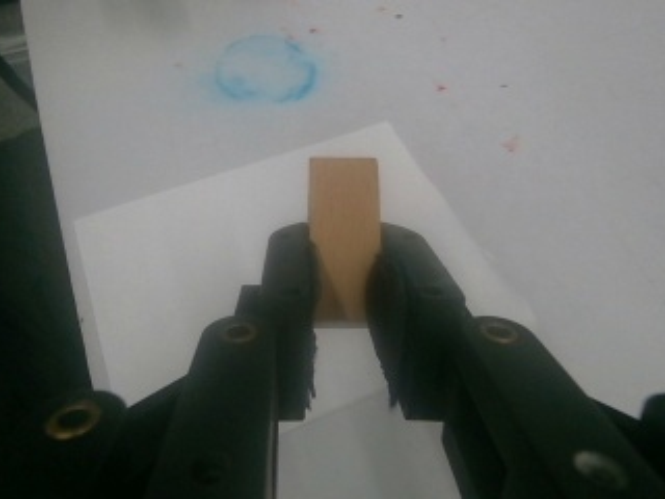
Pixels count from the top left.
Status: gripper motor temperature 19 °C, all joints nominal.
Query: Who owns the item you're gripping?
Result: I can't tell who owns it from the photo.
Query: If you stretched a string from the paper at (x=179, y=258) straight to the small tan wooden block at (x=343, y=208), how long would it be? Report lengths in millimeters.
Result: 97 millimeters.
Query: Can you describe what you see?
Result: A black gripper is holding a tan wooden block over white paper on a pale surface marked with a blue ring and small reddish specks.
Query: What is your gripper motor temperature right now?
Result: 19 °C
